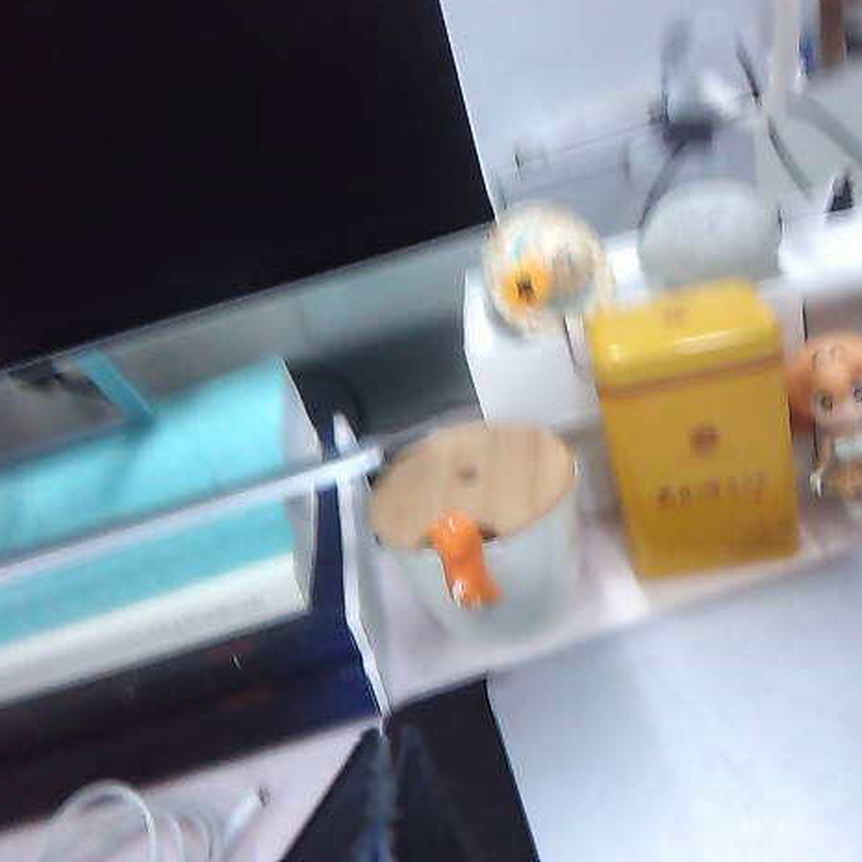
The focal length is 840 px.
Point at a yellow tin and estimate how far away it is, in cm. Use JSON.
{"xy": [686, 362], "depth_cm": 38.1}
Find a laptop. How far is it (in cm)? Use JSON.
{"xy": [851, 709], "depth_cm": 33.3}
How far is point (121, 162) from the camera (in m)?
0.381
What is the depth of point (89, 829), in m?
0.383
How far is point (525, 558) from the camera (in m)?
0.385
